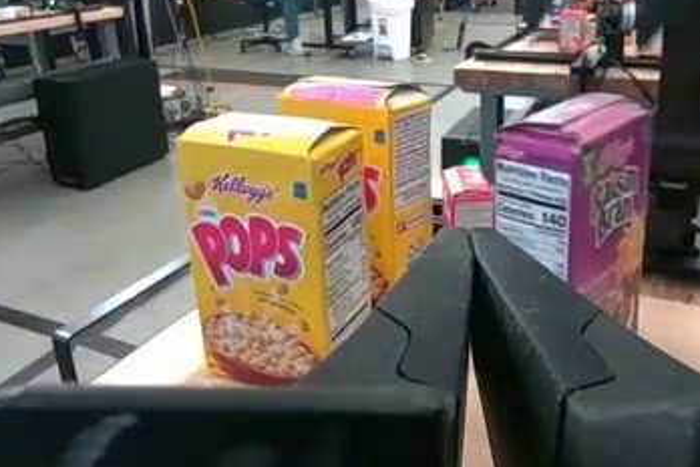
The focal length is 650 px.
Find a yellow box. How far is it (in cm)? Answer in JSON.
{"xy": [270, 168], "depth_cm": 27.3}
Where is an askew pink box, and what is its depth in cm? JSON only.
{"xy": [574, 151], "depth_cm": 27.0}
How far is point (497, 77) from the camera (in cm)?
185.8
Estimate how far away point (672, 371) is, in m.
0.062
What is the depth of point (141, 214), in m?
3.084
